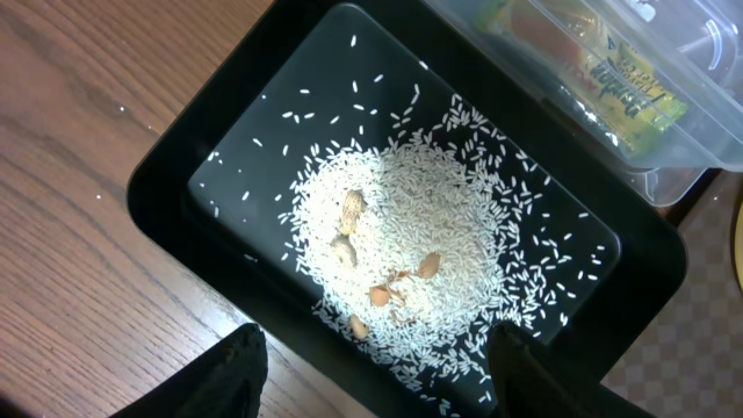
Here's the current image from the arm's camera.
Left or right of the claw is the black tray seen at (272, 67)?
Left.
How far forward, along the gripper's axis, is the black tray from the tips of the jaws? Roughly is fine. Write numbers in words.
Seventeen centimetres.
